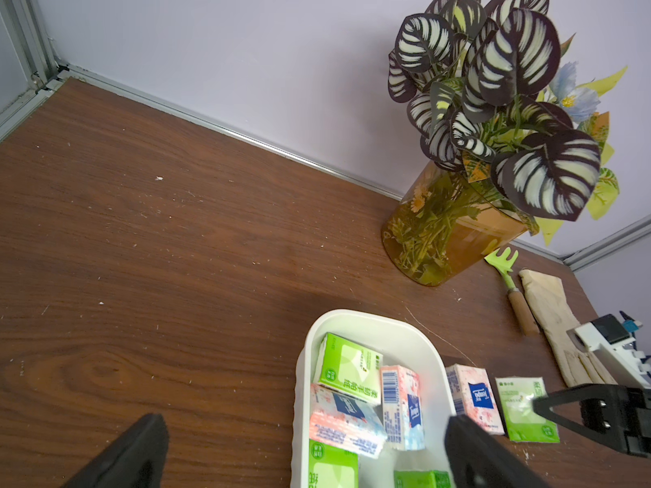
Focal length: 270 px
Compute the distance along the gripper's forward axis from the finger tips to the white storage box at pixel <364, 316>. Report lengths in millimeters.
183 millimeters
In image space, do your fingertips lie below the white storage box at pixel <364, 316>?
yes
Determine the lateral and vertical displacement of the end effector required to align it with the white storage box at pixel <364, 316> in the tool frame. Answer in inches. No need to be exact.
2 inches to the right / 4 inches down
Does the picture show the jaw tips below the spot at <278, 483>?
no
